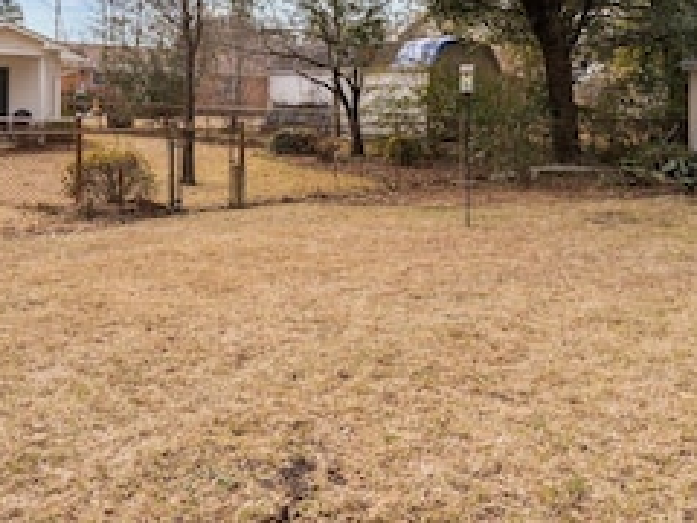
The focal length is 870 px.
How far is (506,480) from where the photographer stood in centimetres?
329

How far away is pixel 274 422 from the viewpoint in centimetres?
389

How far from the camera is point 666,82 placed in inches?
560

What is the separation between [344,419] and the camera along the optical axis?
391 cm

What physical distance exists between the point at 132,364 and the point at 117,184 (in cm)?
584

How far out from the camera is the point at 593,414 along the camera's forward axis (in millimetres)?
3892

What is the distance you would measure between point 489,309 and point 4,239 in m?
5.09

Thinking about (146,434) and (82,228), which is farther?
(82,228)

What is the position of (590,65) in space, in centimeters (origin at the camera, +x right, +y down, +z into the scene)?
(445, -359, 1525)

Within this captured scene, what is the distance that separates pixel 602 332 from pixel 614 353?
1.31 feet

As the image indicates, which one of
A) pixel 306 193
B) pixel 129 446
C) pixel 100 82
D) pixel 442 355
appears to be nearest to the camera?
pixel 129 446

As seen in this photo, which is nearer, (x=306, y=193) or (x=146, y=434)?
(x=146, y=434)

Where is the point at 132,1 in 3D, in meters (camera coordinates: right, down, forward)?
(-4.95, -6.04, 19.91)

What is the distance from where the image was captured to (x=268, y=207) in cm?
1067

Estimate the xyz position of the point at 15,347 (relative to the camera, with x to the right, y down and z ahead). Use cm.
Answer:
(-178, 42, 506)

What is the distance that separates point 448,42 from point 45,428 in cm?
1648

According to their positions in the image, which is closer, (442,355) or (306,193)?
(442,355)

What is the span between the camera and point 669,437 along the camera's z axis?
3632 millimetres

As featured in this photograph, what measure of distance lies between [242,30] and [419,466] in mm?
17555

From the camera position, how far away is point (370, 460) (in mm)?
3513

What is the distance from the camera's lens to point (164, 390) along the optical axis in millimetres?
4321

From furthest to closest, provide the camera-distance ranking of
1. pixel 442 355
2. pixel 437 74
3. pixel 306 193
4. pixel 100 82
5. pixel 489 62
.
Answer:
pixel 100 82
pixel 489 62
pixel 437 74
pixel 306 193
pixel 442 355

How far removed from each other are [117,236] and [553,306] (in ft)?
15.2
